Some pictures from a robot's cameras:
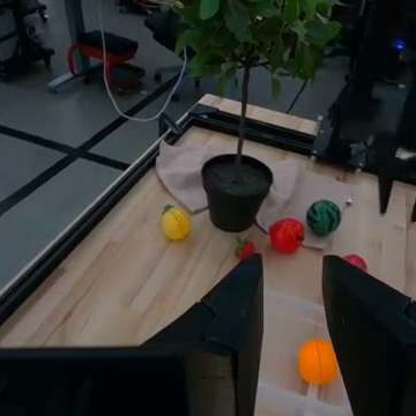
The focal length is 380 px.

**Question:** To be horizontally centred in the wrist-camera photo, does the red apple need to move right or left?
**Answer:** Left

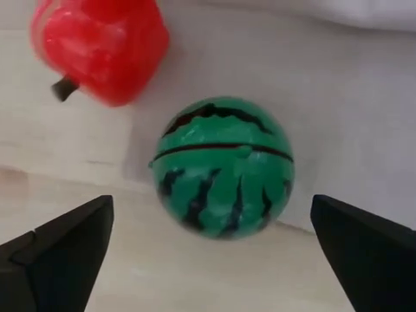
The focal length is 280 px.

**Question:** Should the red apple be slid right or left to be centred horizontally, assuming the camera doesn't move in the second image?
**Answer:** Right

